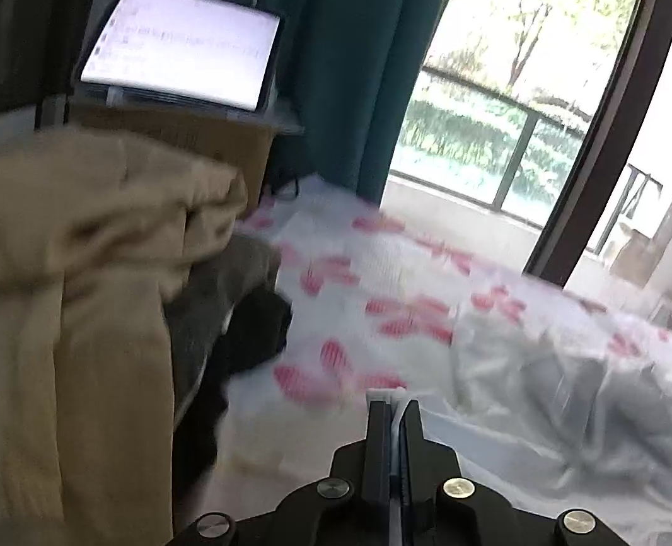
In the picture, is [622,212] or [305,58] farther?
[622,212]

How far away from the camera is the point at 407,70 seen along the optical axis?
46.2cm

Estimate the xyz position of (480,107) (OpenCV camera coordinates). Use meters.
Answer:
(0.726, -0.892, 1.814)

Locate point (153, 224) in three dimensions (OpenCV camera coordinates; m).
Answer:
(-0.099, -0.028, 0.193)

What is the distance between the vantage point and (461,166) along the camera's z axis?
197.2cm

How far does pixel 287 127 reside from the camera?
0.421 m

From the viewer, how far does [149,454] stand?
0.132 m

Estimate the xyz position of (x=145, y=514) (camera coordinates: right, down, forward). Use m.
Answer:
(-0.081, 0.092, 0.120)

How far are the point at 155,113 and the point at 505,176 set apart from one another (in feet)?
6.415

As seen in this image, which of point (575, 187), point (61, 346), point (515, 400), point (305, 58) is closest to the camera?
point (61, 346)

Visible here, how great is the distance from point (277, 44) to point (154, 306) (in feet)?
1.352

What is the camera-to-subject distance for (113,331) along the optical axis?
14.5 centimetres

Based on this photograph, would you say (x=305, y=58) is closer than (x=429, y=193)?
Yes

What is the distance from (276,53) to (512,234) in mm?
1797

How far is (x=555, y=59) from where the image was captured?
1.510 meters

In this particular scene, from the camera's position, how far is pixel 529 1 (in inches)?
54.96

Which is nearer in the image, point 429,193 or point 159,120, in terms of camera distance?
point 159,120

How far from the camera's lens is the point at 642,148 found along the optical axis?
183.4 centimetres

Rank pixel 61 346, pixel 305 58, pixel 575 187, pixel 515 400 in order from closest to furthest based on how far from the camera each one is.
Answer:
pixel 61 346 → pixel 515 400 → pixel 305 58 → pixel 575 187

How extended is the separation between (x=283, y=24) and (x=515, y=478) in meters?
0.569

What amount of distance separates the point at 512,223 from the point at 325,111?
1.699m

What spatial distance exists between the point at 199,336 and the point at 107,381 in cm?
5.9

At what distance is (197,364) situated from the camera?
0.179 metres
